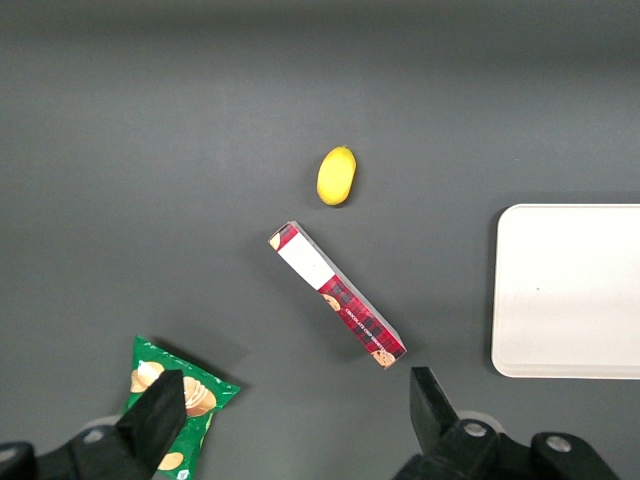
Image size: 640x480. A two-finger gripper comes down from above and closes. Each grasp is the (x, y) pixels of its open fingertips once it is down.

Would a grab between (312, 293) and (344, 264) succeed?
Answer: Yes

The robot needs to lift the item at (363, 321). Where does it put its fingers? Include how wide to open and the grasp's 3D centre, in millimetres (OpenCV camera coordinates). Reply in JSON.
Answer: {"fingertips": [[324, 303], [353, 277]], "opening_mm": 55, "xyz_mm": [22, 63, 547]}

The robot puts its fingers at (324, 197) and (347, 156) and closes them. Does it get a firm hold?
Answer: No

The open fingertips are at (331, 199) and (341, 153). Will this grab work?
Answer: No

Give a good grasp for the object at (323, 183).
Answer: [[313, 171], [358, 181]]

